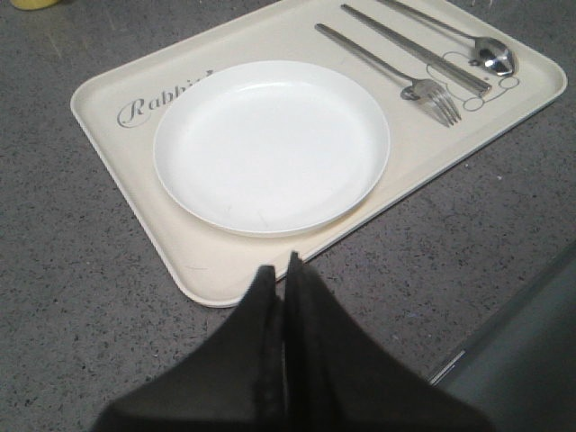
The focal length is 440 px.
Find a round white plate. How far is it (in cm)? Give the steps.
Position in the image: (271, 148)
Opposite edges: (154, 148), (389, 148)
Span in pixels = 389 − 154 = 235 px
Physical span ≈ 18.1 cm
Distance from the camera = focal length × physical span ÷ span in pixels = 440 × 18.1 ÷ 235 = 33.9 cm
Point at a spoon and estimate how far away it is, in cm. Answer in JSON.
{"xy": [492, 56], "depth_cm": 41.3}
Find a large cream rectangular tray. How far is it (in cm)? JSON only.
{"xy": [119, 105], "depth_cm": 40.1}
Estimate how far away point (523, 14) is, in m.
0.461
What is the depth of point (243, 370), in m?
0.069
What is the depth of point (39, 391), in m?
0.258
